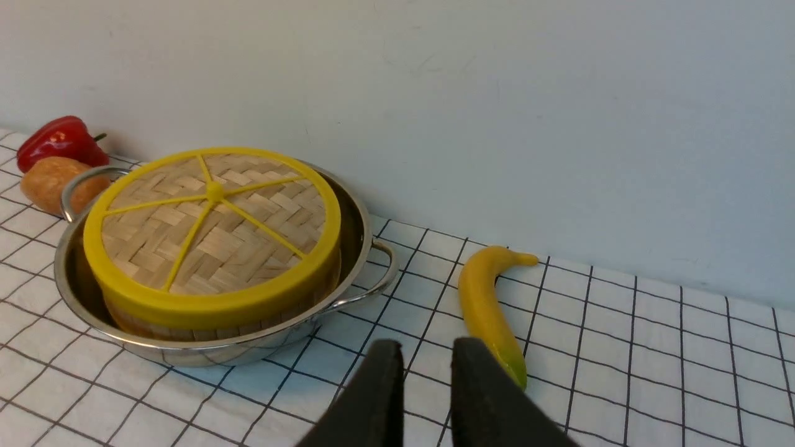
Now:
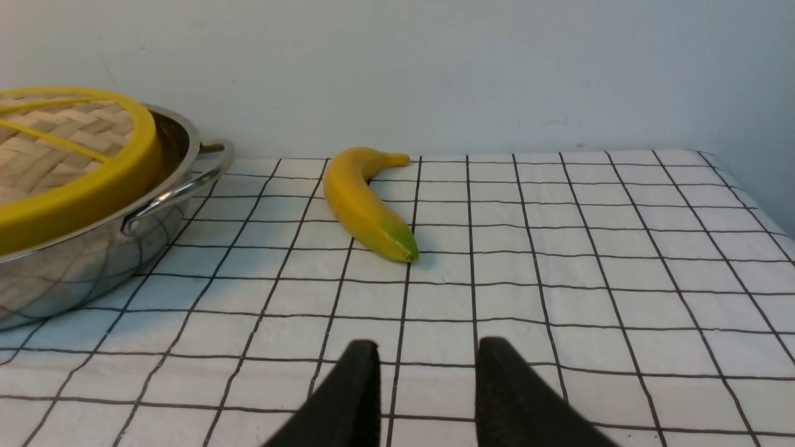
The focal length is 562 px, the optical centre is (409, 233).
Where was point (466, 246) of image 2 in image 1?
[569, 380]
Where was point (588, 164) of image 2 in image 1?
[705, 310]
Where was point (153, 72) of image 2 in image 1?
[340, 141]
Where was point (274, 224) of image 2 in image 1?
[412, 307]
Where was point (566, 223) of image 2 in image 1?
[666, 379]
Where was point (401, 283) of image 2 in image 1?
hidden
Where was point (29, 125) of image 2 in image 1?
[252, 213]
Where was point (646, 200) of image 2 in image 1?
[748, 371]
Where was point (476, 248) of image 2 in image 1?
[577, 386]
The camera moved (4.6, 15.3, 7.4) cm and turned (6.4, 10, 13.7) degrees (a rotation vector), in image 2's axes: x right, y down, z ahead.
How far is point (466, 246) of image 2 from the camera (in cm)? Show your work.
Match in image 1: (569, 380)
Lens distortion: small
Without the rotation = (569, 380) rotated by (-6.4, -10, -13.7) degrees = (508, 411)
Shift in y = 411 - 246 = 165 px
Pixels from centre = 411 - 233 = 178 px
Depth = (focal length * move down - pixels from centre * move ahead) / shift = (562 * 15.3 - 178 * 7.4) / 165 = (8598.6 - 1317.2) / 165 = 7281.4 / 165 = 44.1 cm
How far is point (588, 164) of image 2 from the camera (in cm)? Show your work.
Match in image 1: (705, 310)
Lens distortion: small
Without the rotation = (705, 310) rotated by (-6.4, -10, -13.7) degrees = (609, 309)
Shift in y = 309 - 164 = 145 px
Pixels from centre = 309 - 233 = 76 px
Depth = (focal length * move down - pixels from centre * move ahead) / shift = (562 * 15.3 - 76 * 7.4) / 145 = (8598.6 - 562.4) / 145 = 8036.2 / 145 = 55.4 cm
